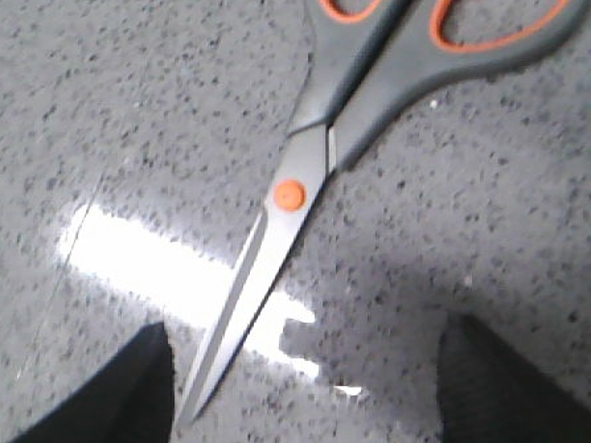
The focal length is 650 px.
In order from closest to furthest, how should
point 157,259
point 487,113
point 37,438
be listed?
point 37,438
point 487,113
point 157,259

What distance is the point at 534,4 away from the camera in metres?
0.191

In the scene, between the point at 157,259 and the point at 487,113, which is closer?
the point at 487,113

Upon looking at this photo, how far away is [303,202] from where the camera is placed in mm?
199

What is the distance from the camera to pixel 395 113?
193mm

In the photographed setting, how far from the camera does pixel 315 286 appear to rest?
20.3 cm

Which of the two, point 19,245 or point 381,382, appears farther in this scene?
point 19,245

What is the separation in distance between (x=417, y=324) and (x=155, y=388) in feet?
0.366

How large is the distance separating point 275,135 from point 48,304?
0.314 ft

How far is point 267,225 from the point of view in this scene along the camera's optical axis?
20.4cm

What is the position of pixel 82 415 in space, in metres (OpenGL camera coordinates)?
(-0.027, -0.025, -0.085)

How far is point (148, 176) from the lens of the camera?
0.217 metres

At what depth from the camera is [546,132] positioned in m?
0.189

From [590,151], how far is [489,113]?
3.0 centimetres

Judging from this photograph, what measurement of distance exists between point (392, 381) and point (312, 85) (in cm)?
9.3

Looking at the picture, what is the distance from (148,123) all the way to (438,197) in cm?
9.9

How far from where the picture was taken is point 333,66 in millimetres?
194

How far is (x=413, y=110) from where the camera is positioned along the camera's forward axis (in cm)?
19.8

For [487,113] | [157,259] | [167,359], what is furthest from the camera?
[157,259]

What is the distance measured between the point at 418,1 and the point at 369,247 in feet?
0.250

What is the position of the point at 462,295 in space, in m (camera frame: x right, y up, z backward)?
(0.050, -0.022, -0.193)

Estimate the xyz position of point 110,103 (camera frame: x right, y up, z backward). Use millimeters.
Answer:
(-63, 40, -221)

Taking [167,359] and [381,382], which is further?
[381,382]
